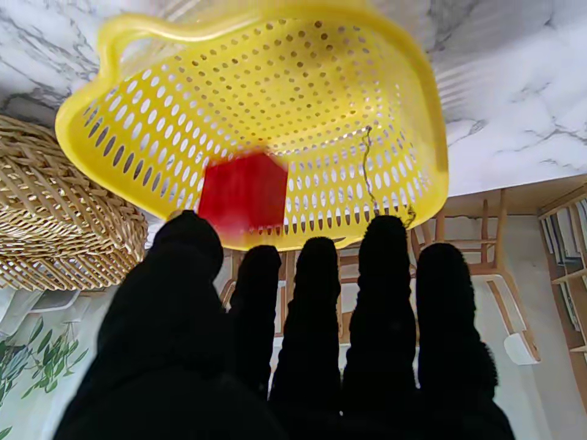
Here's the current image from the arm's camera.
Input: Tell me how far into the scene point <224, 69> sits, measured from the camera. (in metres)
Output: About 0.189 m.
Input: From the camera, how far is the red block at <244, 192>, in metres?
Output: 0.211 m.
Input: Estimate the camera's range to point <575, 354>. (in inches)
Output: 20.1 in, roughly.
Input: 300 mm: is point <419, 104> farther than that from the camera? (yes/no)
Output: No.
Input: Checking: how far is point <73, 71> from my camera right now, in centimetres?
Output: Looks like 19.9 cm.
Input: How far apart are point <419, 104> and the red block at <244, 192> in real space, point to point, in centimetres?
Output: It's about 11.9 cm.
